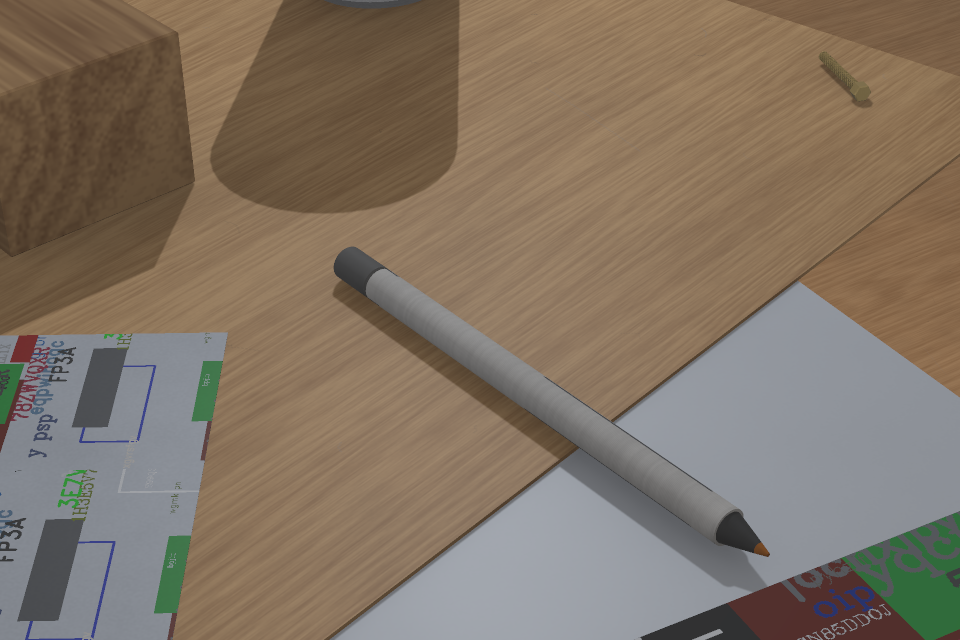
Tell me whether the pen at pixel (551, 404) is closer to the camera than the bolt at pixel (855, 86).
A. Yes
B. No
A

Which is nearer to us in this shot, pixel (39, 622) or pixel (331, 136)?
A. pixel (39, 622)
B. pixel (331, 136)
A

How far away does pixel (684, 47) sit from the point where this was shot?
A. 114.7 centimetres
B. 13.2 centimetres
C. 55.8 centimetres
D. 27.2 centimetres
C

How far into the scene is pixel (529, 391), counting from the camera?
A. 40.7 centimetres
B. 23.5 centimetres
A

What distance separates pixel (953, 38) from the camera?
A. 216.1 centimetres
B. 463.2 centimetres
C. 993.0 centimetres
A

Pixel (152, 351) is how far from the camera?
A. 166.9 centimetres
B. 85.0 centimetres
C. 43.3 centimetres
C

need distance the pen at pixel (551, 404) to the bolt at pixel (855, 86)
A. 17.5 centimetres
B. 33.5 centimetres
A

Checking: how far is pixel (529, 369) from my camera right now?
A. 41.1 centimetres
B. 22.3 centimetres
A

